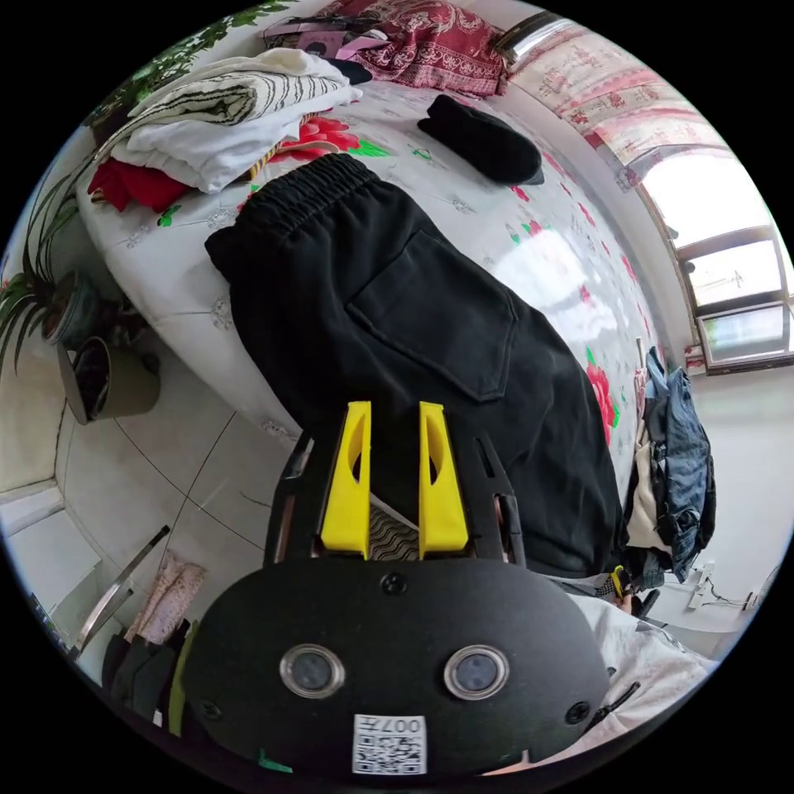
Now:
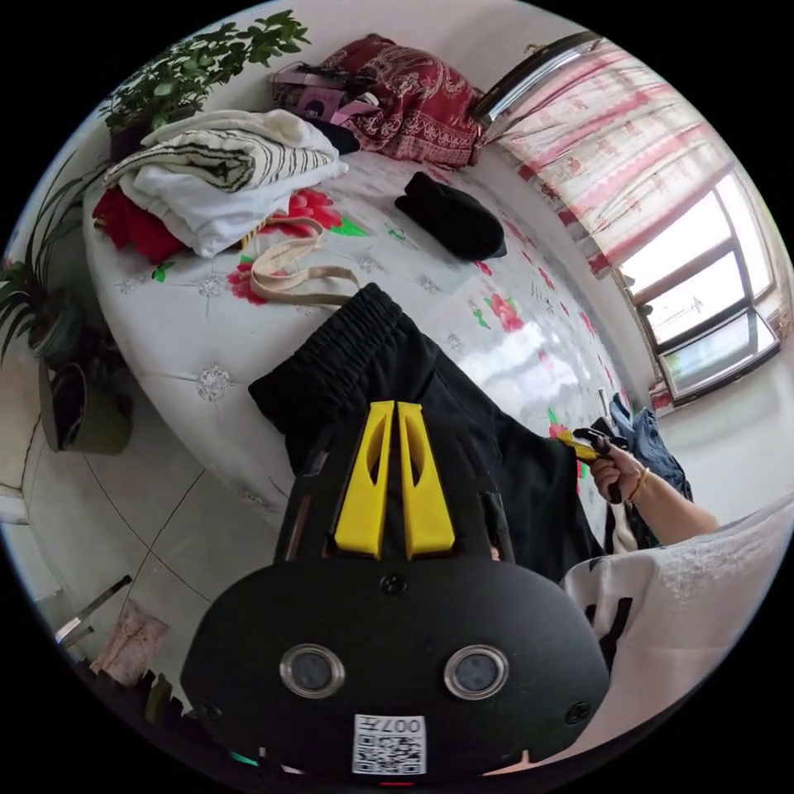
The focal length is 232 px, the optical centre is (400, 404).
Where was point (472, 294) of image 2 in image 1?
[509, 218]
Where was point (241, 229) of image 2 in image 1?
[248, 159]
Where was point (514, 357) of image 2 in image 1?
[554, 290]
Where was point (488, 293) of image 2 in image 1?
[525, 218]
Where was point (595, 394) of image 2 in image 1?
[633, 342]
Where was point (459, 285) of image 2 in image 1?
[494, 208]
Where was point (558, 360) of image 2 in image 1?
[599, 301]
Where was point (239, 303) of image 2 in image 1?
hidden
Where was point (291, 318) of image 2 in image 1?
hidden
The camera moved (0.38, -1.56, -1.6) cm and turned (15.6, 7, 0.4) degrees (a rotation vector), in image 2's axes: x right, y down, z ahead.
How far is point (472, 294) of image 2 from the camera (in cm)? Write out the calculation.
Match in image 1: (509, 218)
Lens distortion: too large to triangulate
Depth: about 44.2 cm
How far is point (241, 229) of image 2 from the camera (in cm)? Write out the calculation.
Match in image 1: (248, 159)
Lens distortion: too large to triangulate
Depth: about 17.6 cm
